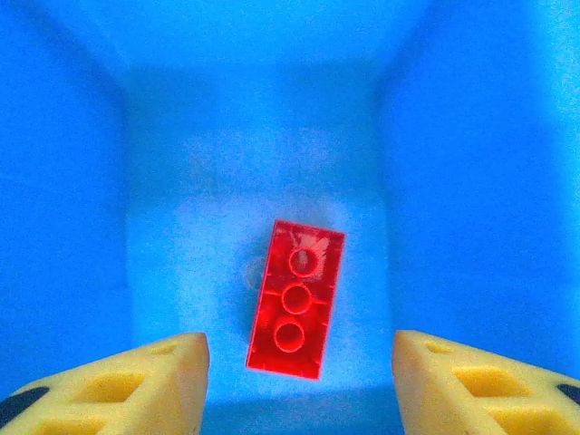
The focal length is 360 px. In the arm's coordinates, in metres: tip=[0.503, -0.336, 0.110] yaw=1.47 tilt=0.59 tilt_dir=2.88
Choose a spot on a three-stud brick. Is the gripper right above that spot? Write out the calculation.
Three-stud brick: pixel (296, 299)
Going straight down, the gripper lands at: (285, 320)
Error right in the image ≈ 0.005 m
Error up in the image ≈ 0.009 m
Image right, in the arm's axes = (cos(yaw), sin(yaw)) = (cos(1.47), sin(1.47)) = (0.101, 0.995)
Image up, in the arm's axes = (-sin(yaw), cos(yaw)) = (-0.995, 0.101)
Move = error right × image right + error up × image up = 0.005 × (0.101, 0.995) + 0.009 × (-0.995, 0.101) = (-0.008, 0.006) m
Goal = tip + move = (0.503, -0.336) + (-0.008, 0.006) = (0.495, -0.330) m
Length of the move = √((-0.008)² + 0.006²) = 0.010 m
Lined up (within 0.02 m)? 0.010 < 0.02, so yes
